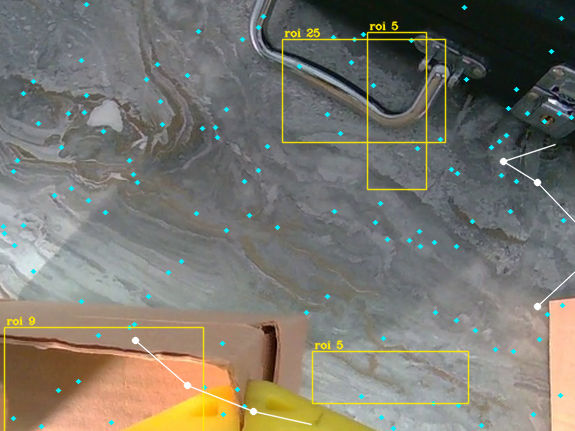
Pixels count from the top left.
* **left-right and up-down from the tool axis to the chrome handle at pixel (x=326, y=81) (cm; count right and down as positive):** 4.6, -4.4
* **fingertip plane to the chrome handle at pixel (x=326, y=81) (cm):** 17.7
